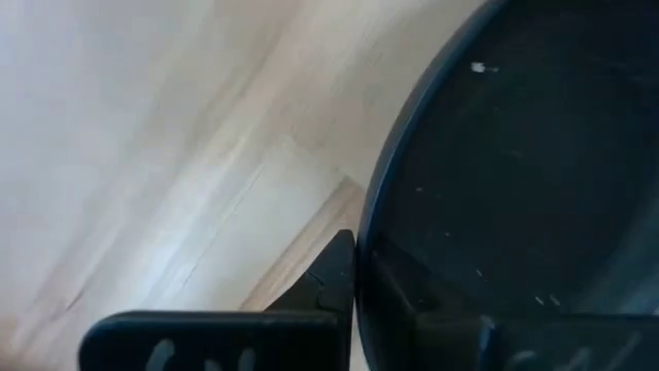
Q1. Please tell me the depth of point x=424, y=158 as seen from the camera.
A1. Relative to the camera, point x=424, y=158 sits at a depth of 10.8 centimetres.

Q2. What's the distance from my viewpoint to point x=543, y=125?
A2. Along the camera's viewing axis, point x=543, y=125 is 11.9 centimetres out.

Q3. distance point x=245, y=78 and point x=497, y=39
A3. Point x=245, y=78 and point x=497, y=39 sit about 8.4 centimetres from each other.

